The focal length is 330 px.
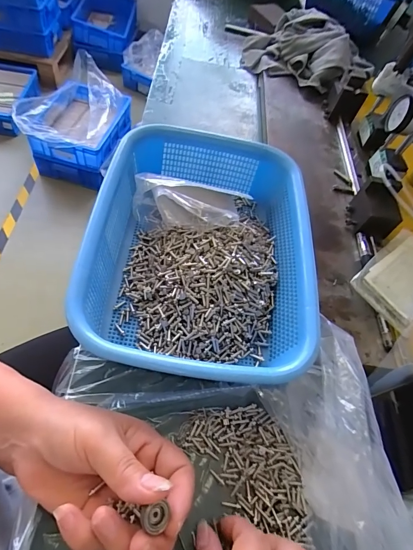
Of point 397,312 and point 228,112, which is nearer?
point 397,312

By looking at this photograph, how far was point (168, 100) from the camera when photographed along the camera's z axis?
55.0 centimetres

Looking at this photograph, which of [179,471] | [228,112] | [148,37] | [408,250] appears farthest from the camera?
[148,37]

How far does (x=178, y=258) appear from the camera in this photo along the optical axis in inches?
13.41

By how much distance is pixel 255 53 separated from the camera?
2.150 ft

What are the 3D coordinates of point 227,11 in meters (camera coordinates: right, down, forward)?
(0.043, -0.592, 0.774)

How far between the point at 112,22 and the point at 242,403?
2397mm

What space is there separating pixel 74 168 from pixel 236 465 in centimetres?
141.5

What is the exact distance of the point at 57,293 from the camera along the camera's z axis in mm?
1259

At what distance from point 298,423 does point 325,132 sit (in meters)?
0.448

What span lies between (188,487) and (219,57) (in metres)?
0.711

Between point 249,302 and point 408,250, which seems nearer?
point 249,302

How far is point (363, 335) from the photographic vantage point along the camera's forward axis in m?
0.349

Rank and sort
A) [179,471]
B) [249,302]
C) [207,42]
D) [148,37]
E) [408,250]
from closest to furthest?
[179,471], [249,302], [408,250], [207,42], [148,37]

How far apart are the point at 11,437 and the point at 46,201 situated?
1398 mm

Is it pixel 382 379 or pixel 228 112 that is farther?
pixel 228 112

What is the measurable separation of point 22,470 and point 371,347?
327 millimetres

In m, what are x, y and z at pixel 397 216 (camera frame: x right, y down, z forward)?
(0.224, -0.068, 0.408)

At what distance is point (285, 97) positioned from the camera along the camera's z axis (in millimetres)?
575

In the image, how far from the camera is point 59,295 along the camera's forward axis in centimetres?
126.0

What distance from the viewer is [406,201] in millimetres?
432

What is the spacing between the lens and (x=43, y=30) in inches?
67.95

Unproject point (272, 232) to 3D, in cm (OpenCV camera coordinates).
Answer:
(7.7, -4.9, 40.2)
